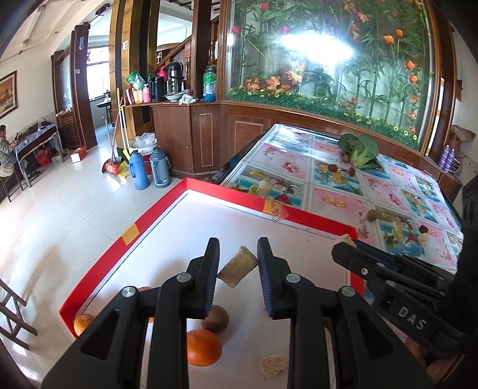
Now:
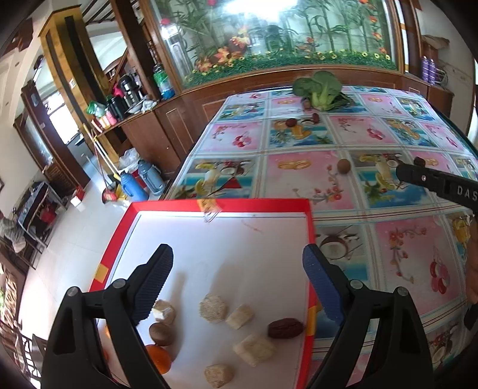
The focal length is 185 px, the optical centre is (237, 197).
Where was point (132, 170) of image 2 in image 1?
[144, 153]
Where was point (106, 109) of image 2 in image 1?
[145, 85]
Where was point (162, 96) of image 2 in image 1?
[203, 97]
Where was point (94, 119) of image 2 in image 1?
[130, 89]
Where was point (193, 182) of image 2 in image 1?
[247, 184]
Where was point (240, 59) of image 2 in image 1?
[287, 93]
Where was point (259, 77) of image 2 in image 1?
[296, 116]
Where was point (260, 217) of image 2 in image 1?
[312, 233]
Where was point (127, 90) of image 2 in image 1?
[172, 76]
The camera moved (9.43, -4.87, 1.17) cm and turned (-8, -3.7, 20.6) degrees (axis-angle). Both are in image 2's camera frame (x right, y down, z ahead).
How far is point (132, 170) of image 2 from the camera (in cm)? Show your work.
In image 1: (144, 153)
Lens distortion: too large to triangulate
Estimated depth: about 147.9 cm
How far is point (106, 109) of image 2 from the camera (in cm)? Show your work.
In image 1: (145, 85)
Lens distortion: too large to triangulate
Estimated depth: about 118.6 cm
